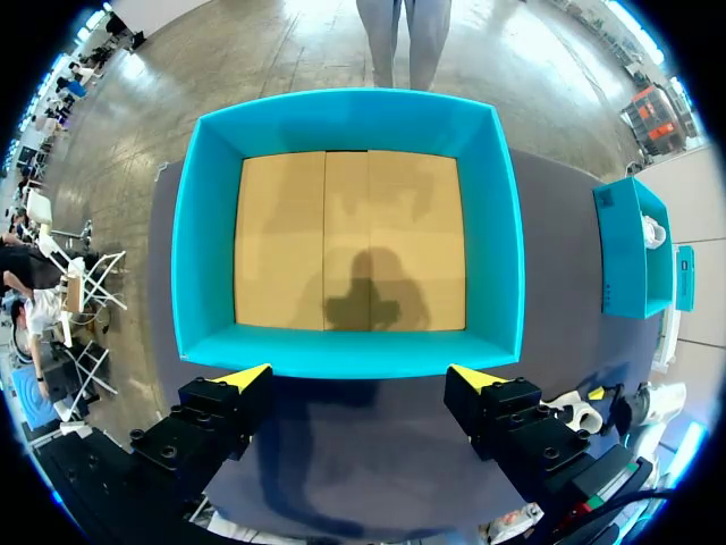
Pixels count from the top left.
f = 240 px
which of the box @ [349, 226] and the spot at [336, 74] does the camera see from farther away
The spot at [336, 74].
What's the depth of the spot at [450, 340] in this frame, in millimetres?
~287 millimetres.
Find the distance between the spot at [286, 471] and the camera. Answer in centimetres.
~34.2 centimetres.
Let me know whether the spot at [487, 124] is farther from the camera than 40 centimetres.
No.
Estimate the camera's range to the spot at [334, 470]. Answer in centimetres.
~34.3 centimetres.
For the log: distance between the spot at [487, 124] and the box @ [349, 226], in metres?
~0.237 metres.
